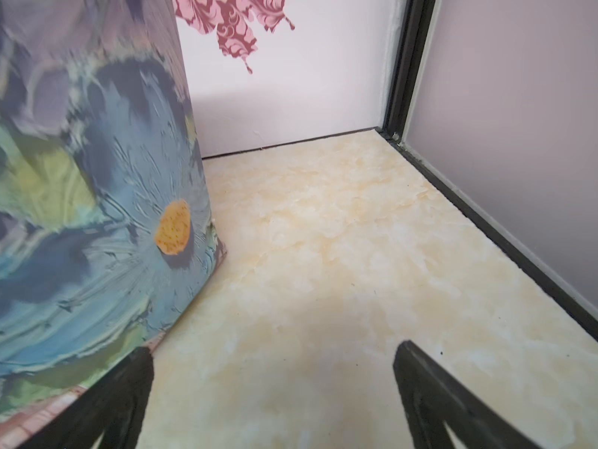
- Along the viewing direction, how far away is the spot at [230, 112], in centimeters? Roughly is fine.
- 44 cm
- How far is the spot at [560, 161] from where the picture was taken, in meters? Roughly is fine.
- 0.28 m
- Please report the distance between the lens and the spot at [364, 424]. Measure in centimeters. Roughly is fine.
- 18 cm
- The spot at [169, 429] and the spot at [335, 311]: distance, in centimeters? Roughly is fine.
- 15 cm
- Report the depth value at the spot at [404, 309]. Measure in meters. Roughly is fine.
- 0.23 m
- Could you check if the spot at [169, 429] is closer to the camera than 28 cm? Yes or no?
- Yes
